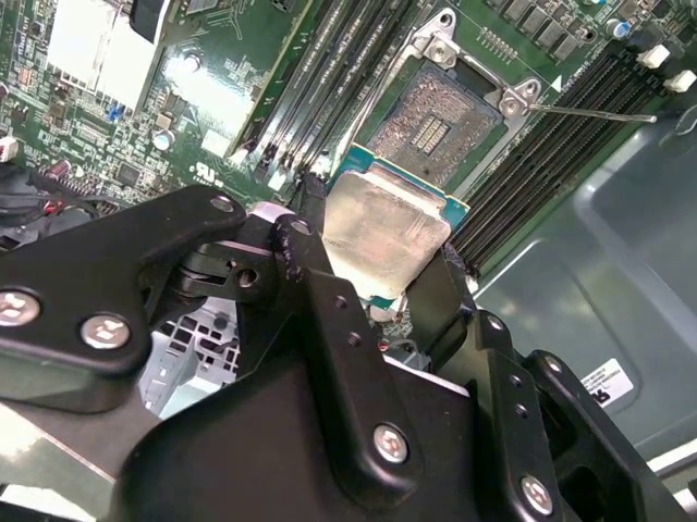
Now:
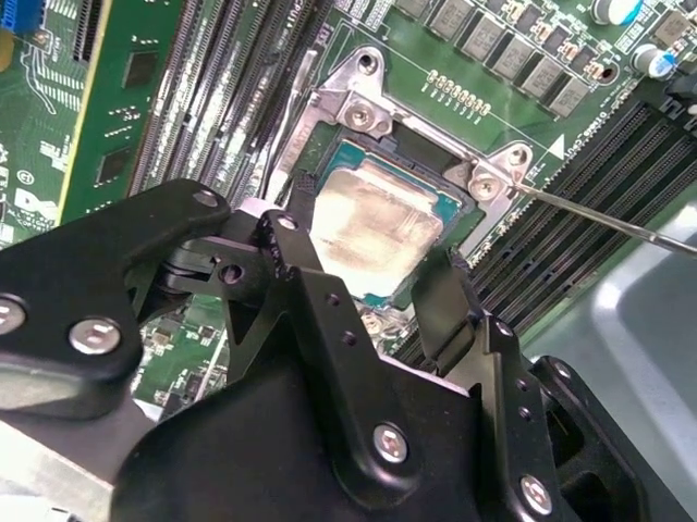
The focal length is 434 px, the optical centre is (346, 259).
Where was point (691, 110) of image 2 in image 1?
[636, 58]
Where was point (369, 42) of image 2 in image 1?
[448, 6]
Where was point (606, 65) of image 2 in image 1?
[589, 30]
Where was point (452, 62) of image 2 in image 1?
[497, 22]
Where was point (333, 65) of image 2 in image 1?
[424, 19]
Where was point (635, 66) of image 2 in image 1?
[606, 32]
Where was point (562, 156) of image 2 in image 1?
[559, 89]
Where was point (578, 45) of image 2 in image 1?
[573, 16]
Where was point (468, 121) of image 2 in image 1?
[503, 62]
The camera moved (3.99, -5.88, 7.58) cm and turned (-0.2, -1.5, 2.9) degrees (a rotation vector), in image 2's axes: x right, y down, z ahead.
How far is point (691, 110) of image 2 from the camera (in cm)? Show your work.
In image 1: (636, 58)
Lens distortion: small
With the camera's turn undone = (636, 58) rotated by (0.2, 1.5, -2.9) degrees = (642, 38)
Disparity in y = 38 - 110 = -72 px
Pixels from centre = 38 - 259 = -221 px
Depth = (focal length · move down - pixels from centre · move ahead) / disparity = (434 · (-5.88) - (-221) · 7.58) / (-72) = (-2551.92 - (-1675.18)) / (-72) = -876.74 / (-72) = 12.2 cm
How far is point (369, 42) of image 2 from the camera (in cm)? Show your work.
In image 1: (448, 6)
Lens distortion: small
With the camera's turn undone = (448, 6) rotated by (0.2, 1.5, -2.9) degrees = (447, -3)
Disparity in x = 447 - 369 = 78 px
Pixels from centre = 447 - 346 = 101 px
Depth = (focal length · move right - pixels from centre · move ahead) / disparity = (434 · 3.99 - 101 · 7.58) / 78 = (1731.66 - 765.58) / 78 = 966.08 / 78 = 12.4 cm
